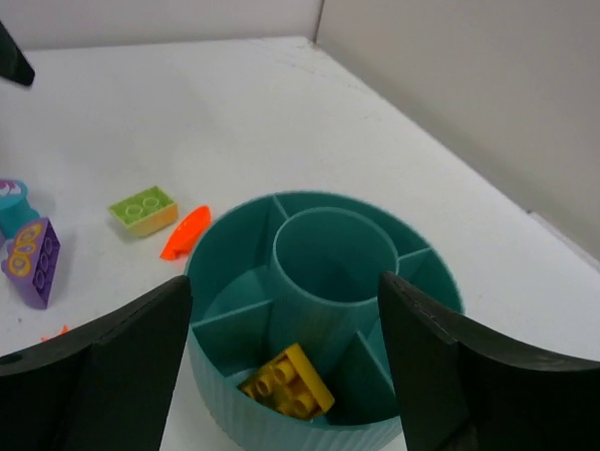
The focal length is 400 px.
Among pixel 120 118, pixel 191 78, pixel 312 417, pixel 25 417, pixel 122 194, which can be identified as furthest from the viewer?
pixel 191 78

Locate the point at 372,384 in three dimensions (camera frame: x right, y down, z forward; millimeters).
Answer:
(35, 76, 189)

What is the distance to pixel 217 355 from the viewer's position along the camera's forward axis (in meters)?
0.20

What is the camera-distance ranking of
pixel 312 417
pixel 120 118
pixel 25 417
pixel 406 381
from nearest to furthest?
pixel 25 417 < pixel 406 381 < pixel 312 417 < pixel 120 118

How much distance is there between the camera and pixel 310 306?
0.17 metres

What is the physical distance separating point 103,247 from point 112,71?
0.33 metres

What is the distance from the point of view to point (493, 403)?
0.201ft

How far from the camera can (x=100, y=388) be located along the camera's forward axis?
0.08 meters

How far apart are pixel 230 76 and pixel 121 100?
0.530 ft

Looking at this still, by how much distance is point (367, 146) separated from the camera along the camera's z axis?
0.49 metres

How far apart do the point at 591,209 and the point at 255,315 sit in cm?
40.6

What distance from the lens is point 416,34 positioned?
0.56 meters

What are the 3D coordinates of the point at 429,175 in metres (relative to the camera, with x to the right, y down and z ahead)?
(0.153, -0.059, 0.467)

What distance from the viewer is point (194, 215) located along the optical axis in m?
0.34

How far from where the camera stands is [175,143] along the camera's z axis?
44.3cm

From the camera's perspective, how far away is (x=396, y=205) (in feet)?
1.36

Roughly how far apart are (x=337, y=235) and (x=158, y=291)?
120mm

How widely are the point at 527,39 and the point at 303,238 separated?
0.38 m

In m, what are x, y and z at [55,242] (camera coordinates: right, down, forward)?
(-0.194, 0.014, 0.311)

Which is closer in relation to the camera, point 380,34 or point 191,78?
point 191,78

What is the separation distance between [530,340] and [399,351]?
10.09 inches

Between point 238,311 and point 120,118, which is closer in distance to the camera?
point 238,311

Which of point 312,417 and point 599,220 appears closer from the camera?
point 312,417
